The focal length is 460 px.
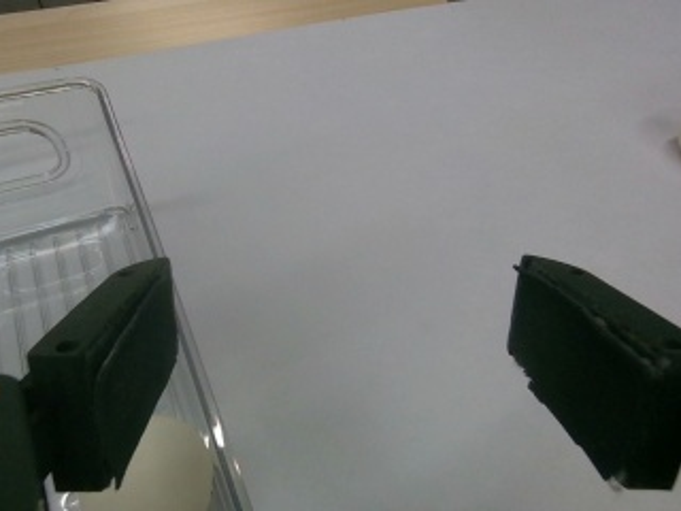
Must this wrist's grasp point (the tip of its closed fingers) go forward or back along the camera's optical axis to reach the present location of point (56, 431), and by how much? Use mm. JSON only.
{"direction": "back", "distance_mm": 52}

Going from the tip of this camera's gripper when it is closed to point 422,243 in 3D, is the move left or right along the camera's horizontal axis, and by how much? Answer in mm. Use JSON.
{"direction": "right", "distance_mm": 41}

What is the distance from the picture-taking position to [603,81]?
0.355 m

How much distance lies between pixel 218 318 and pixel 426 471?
0.103 meters

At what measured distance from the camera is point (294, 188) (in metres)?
0.243

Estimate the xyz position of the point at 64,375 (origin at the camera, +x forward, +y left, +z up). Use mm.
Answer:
(59, 37, -16)

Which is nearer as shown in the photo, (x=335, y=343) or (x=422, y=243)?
(x=335, y=343)

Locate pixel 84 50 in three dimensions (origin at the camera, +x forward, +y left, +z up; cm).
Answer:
(30.2, 17.8, 14.3)

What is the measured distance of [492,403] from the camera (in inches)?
7.91

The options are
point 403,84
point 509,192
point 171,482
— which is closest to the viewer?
point 171,482

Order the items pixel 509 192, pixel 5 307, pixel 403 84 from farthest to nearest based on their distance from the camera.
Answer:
pixel 403 84 > pixel 509 192 > pixel 5 307

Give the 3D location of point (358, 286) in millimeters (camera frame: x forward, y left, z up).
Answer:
(218, -8, -14)

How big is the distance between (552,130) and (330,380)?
22.8cm

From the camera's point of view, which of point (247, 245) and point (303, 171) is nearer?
point (247, 245)

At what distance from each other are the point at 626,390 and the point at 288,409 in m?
0.133

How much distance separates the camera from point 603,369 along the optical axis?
0.074 m

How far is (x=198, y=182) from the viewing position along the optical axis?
23.2 centimetres

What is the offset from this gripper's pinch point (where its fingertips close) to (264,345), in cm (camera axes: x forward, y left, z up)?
(7.9, 3.2, -3.2)

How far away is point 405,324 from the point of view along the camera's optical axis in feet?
0.696

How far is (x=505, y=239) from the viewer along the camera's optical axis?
0.829 feet

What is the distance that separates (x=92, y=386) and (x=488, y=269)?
209mm

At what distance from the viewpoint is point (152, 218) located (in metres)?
0.216

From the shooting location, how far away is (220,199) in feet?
0.752

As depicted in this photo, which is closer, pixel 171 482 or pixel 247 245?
pixel 171 482

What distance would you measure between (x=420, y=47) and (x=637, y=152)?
0.159 meters

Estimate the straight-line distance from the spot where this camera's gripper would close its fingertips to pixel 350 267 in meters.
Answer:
0.110

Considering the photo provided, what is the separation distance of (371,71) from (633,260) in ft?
0.631
